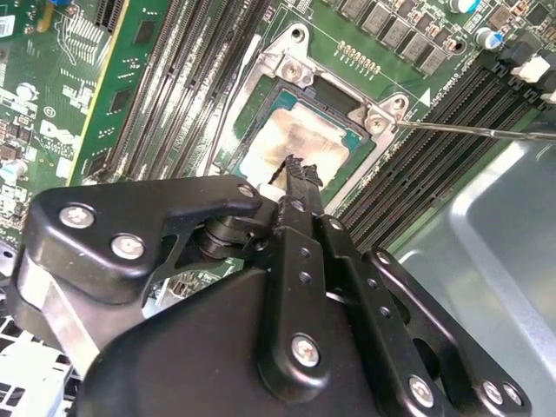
[request] Please compute the straight-line distance between the spot at (275, 44) and the spot at (492, 163). Report lengths in centimeters.
[reply] 12.6
[request] which one closer to camera, the spot at (400, 255) or the spot at (349, 51)?
[reply] spot at (349, 51)
[request] The spot at (188, 225) — depth, in centimeters?
[reply] 9.3
[request] What's the z-distance of the spot at (492, 163) from the camera, in centimeters?
[reply] 17.7
[request] Which is at less depth: the spot at (412, 289) or the spot at (275, 44)?
[reply] spot at (412, 289)
[request] In this image, is the spot at (515, 85) over 21 centimeters away from the camera?
[reply] No
